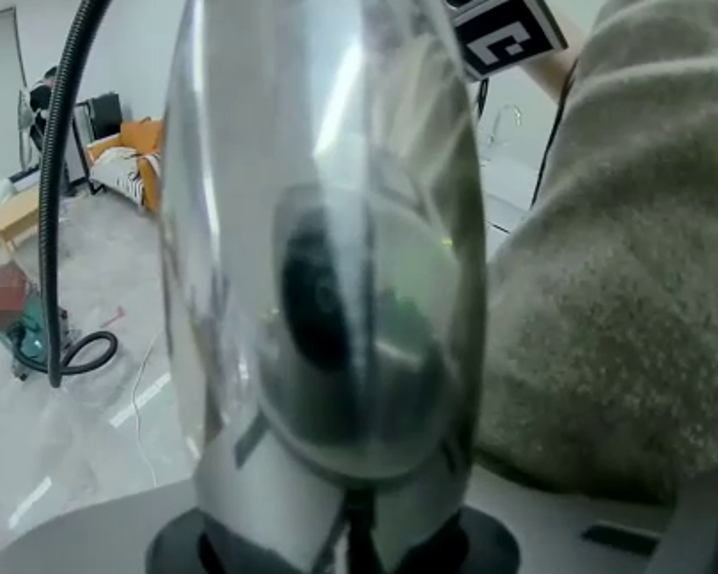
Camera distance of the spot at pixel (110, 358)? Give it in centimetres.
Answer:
85.9 centimetres.
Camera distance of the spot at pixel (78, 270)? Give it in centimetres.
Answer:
124.6 centimetres.
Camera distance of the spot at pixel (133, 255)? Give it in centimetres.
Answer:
143.0 centimetres.
